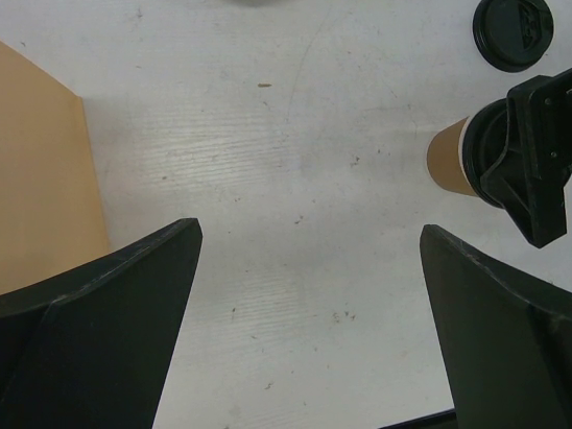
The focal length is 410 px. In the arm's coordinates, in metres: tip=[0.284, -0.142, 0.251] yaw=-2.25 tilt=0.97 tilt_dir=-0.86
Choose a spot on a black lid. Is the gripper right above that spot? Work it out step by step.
Black lid: at (514, 22)
Spot straight below the gripper: (256, 216)
Offset right in the image: about 0.261 m
Offset up in the image: about 0.205 m
Image right, in the arm's axes = (cos(yaw), sin(yaw)) = (cos(-2.25), sin(-2.25)) = (-0.628, -0.778)
Image up, in the arm's axes = (-sin(yaw), cos(yaw)) = (0.778, -0.628)
Move = offset right * image right + offset up * image up = 0.261 * (-0.628, -0.778) + 0.205 * (0.778, -0.628) = (-0.004, -0.332) m
Goal = tip + move = (0.284, -0.142) + (-0.004, -0.332) = (0.280, -0.474) m
Distance to move = sqrt((-0.004)^2 + (-0.332)^2) = 0.332 m
Lined up (within 0.02 m)? 0.332 >= 0.02, so no
